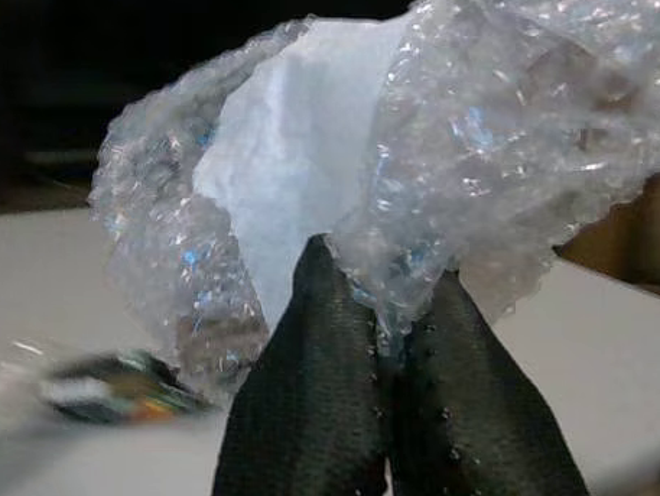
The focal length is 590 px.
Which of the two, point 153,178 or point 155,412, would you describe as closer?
point 153,178

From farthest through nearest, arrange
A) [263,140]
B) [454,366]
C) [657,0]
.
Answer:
[263,140] → [657,0] → [454,366]

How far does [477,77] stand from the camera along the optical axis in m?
0.09

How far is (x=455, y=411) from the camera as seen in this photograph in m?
0.06

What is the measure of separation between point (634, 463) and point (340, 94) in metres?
0.32

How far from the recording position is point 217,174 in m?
0.13

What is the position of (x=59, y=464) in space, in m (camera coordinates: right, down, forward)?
(-0.144, 0.115, 0.316)

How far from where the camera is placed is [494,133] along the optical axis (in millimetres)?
89

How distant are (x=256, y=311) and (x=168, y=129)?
0.05m

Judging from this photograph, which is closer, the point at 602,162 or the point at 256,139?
the point at 602,162

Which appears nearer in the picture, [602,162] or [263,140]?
[602,162]

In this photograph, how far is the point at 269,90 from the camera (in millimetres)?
129

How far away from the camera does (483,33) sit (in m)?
0.09

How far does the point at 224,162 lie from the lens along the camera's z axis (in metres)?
0.13

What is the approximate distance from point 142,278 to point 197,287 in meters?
0.01

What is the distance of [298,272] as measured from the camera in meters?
0.08

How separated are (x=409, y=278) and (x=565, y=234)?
0.118 feet

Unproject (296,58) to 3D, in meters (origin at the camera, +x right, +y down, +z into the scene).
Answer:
(-0.007, -0.041, 0.125)

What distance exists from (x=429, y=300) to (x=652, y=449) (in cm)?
34.0

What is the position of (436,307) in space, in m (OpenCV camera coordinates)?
(0.014, 0.007, 0.075)

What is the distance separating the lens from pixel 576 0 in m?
0.09

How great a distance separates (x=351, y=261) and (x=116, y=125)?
0.313ft

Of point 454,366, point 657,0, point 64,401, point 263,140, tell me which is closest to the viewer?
point 454,366
